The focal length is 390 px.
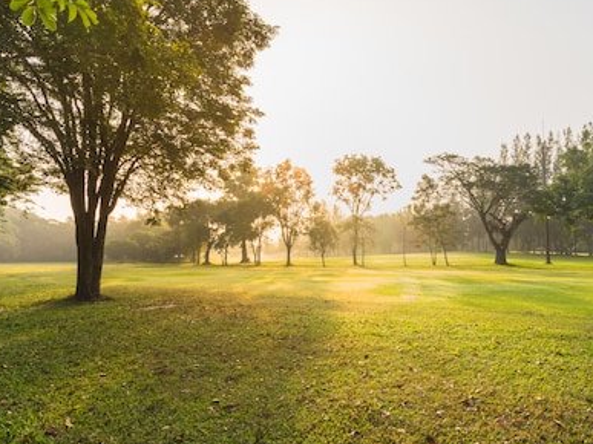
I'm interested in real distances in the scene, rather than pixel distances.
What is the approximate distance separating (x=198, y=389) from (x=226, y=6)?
14.0 m

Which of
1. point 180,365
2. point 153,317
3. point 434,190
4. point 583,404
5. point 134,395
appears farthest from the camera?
point 434,190

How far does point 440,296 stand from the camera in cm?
1719

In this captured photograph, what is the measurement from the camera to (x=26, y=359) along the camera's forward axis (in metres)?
9.17

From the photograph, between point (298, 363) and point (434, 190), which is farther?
point (434, 190)

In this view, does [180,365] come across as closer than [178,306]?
Yes

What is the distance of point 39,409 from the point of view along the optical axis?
6.46 m

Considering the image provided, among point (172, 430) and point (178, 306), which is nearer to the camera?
point (172, 430)

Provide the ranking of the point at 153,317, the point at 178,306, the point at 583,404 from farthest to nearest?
the point at 178,306, the point at 153,317, the point at 583,404

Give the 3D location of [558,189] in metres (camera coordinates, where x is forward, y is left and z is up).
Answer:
(50.13, -37.40, 4.70)

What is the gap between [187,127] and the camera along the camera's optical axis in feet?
56.7

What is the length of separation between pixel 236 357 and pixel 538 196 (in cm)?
5456

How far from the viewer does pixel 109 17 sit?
24.7 feet

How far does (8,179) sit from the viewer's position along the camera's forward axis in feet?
59.6

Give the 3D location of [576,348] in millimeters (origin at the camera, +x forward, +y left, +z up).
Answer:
(7712, -6221, -2815)

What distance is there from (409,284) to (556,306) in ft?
37.2

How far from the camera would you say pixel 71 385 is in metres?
7.45

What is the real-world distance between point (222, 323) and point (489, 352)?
7676 mm

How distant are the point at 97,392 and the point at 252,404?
2658 millimetres

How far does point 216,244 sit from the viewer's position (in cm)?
6938

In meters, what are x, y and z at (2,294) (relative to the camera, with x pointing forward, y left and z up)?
(21.45, 13.68, -3.50)

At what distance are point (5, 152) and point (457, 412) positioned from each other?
19.7 metres

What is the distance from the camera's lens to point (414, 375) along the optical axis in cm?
683
